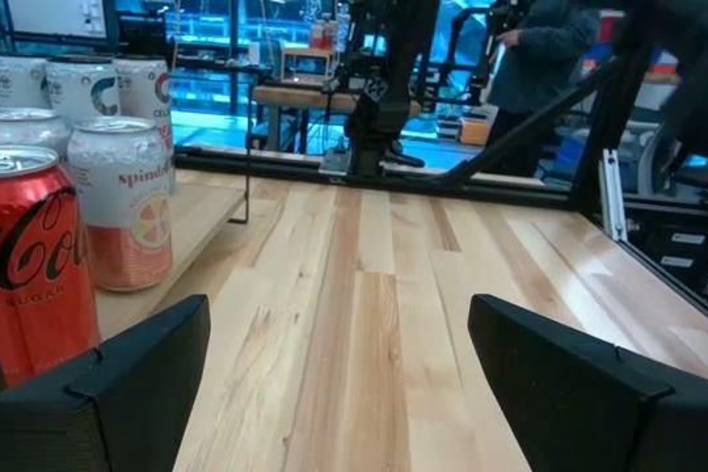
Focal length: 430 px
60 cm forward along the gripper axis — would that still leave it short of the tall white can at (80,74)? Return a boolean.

False

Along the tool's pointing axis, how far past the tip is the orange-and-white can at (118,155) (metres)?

It's 0.185 m.

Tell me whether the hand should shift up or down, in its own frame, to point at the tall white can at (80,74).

It's up in the gripper's frame.

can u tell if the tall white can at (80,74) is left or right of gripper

Left for the tall white can at (80,74).

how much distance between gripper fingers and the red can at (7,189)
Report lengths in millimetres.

I'd put it at 171 mm.

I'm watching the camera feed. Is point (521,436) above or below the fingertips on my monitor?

In the shot, point (521,436) is below the fingertips.

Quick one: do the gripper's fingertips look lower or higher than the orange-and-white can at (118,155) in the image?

In the image, the gripper's fingertips appear lower than the orange-and-white can at (118,155).

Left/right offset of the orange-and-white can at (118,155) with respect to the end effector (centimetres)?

About 13.1 cm to the left, I think.

